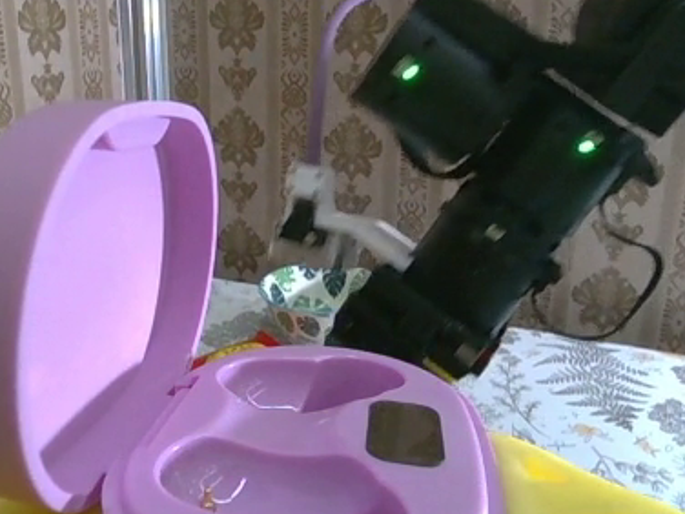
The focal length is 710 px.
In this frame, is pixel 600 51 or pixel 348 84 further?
pixel 348 84

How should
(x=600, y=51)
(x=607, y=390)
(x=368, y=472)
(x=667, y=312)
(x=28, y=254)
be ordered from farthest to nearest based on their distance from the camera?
(x=667, y=312) → (x=607, y=390) → (x=600, y=51) → (x=368, y=472) → (x=28, y=254)

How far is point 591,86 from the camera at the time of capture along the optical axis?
0.300 metres

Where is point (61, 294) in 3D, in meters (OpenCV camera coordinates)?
(-0.030, 0.004, 0.074)

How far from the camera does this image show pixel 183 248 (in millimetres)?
102

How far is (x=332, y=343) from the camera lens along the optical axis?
0.325 meters

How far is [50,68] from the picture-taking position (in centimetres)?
70.2

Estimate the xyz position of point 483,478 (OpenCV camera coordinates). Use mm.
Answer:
(14, 22, 72)

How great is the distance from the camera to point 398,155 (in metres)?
0.776

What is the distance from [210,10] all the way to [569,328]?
0.532m

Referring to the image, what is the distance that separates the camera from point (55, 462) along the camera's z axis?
0.231 ft

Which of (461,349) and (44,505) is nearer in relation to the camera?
(44,505)

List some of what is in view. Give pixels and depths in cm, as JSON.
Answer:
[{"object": "lilac charging case", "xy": [301, 487], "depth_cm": 7.4}]

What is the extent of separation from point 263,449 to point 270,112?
2.489 ft

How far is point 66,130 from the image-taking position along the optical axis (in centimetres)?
6.0

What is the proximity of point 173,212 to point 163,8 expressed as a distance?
0.782 m

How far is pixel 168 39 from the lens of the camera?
0.819 metres

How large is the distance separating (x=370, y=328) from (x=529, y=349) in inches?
16.25
